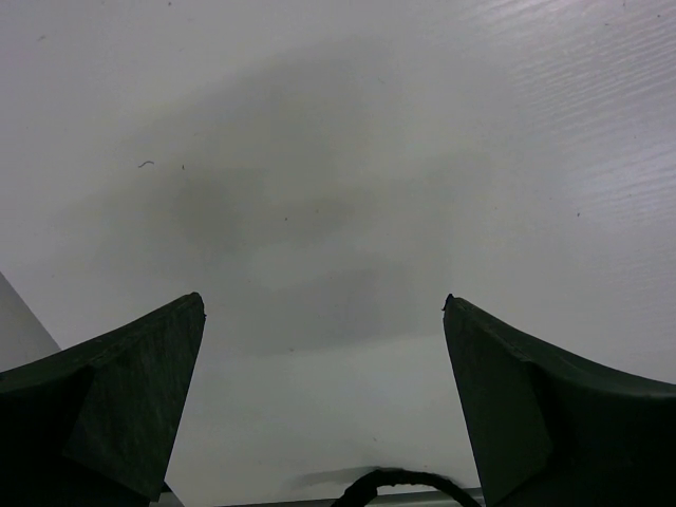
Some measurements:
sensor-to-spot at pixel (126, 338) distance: 0.099 meters
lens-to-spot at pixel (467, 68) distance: 0.170 meters
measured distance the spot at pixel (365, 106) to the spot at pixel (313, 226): 0.066 meters
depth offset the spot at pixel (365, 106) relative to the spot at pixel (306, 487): -0.135 meters
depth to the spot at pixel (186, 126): 0.203 meters
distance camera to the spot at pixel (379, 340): 0.242 meters
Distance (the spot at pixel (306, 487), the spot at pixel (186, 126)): 0.275 meters
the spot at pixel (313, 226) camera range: 0.216 meters
